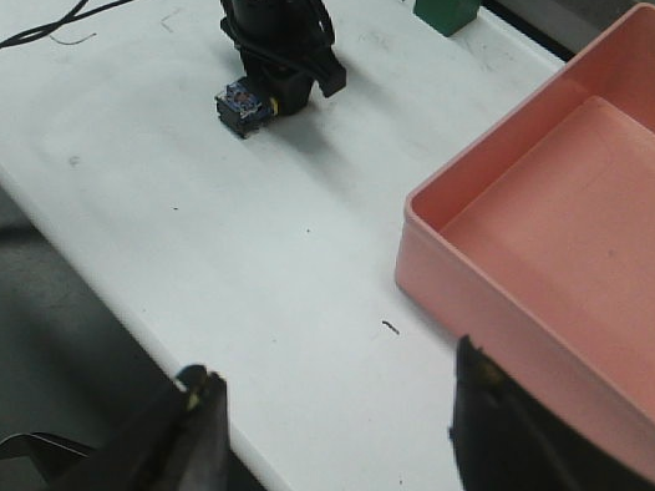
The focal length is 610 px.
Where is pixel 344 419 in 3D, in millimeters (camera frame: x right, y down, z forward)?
(11, 118, 420)

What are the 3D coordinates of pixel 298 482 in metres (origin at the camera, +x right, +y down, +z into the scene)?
(-0.019, 0.152, 0.397)

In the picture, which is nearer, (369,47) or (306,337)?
(306,337)

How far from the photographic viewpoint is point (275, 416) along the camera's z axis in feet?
1.366

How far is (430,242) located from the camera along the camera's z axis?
388 millimetres

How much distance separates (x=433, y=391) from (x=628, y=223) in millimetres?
230

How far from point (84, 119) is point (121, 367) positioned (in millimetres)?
810

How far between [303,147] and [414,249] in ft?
0.555

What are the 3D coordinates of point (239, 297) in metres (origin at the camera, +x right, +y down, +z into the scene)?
(-0.065, 0.038, 0.457)

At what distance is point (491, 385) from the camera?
98 mm

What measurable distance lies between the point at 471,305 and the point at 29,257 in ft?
3.846

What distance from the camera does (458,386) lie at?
0.359 ft

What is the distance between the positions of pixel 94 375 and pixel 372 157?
0.902 metres

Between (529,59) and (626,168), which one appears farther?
(529,59)

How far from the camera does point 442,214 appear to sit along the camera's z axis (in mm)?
472

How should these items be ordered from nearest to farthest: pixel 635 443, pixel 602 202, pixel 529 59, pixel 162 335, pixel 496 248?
pixel 635 443
pixel 162 335
pixel 496 248
pixel 602 202
pixel 529 59

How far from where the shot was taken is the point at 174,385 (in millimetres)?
106

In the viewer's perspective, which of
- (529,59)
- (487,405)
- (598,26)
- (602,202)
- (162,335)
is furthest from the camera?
(529,59)

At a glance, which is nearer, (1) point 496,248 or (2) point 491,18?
(1) point 496,248

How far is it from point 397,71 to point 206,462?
53.5cm

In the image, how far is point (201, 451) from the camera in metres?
0.099

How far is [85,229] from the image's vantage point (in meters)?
0.470

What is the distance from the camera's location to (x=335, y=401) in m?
0.425
